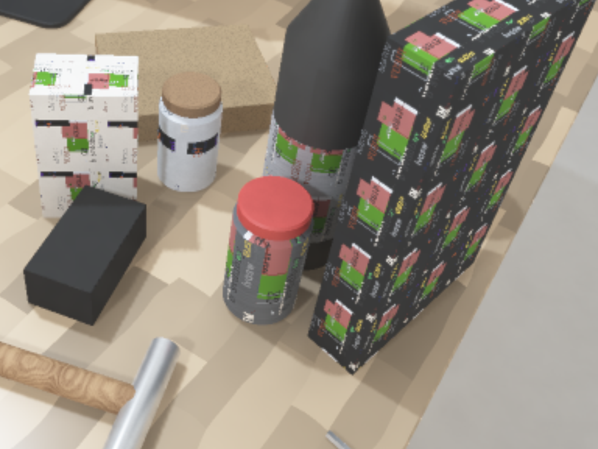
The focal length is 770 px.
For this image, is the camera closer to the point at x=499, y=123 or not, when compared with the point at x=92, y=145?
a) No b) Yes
b) Yes
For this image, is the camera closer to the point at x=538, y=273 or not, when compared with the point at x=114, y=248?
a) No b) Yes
a) No
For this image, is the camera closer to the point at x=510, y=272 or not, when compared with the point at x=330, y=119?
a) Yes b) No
b) No
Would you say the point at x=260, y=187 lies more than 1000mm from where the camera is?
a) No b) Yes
a) No
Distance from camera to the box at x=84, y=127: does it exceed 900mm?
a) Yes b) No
b) No
